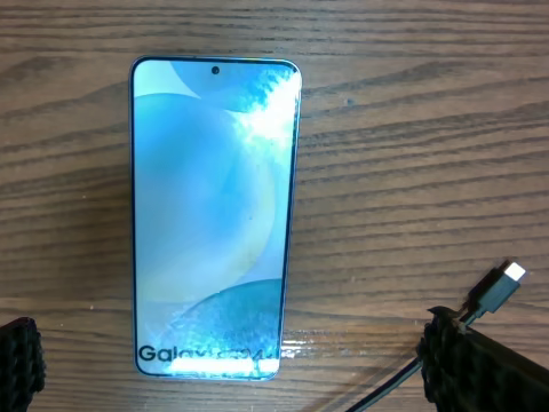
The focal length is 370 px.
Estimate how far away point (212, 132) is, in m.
0.165
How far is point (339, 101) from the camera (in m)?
0.172
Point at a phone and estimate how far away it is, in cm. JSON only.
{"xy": [215, 104], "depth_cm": 16.3}
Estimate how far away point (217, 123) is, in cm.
16.4
